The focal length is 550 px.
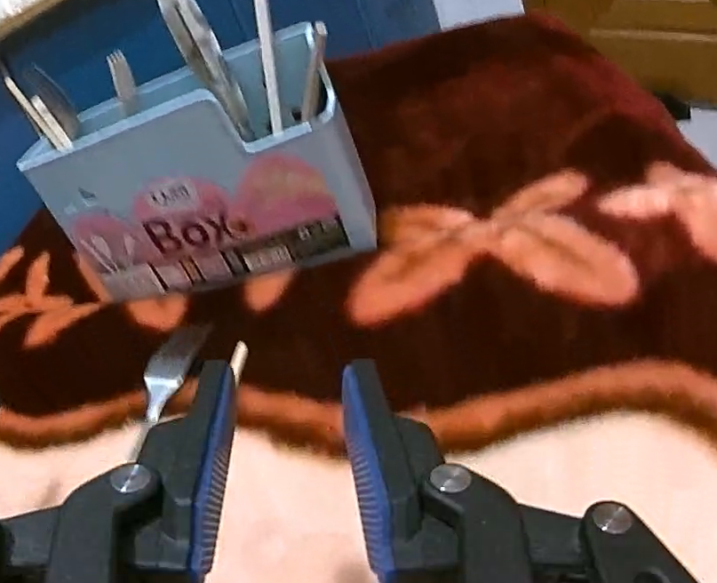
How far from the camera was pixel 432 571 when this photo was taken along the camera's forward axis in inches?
2.83

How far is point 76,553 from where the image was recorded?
2.39 inches

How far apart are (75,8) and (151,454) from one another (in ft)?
2.90

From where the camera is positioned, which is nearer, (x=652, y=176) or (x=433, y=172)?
(x=652, y=176)

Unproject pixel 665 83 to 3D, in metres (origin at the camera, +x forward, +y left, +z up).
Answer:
(1.285, -0.888, 0.550)

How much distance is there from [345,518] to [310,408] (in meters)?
0.06

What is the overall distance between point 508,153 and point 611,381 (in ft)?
0.60

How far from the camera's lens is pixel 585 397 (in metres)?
0.19

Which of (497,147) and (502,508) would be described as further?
(497,147)

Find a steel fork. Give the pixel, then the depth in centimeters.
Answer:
(169, 373), 26.5 centimeters

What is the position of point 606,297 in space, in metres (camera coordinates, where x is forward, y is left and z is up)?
(0.224, -0.110, -0.005)

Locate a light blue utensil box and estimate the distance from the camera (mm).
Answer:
(195, 191), 277 mm

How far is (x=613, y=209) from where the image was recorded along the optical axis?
26.2 cm

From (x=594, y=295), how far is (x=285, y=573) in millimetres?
170

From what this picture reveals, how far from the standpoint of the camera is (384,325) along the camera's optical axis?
0.26m

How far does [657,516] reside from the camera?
0.15 m

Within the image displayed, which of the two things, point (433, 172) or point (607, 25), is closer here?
point (433, 172)

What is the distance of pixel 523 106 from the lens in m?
0.36

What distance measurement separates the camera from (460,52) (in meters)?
0.46
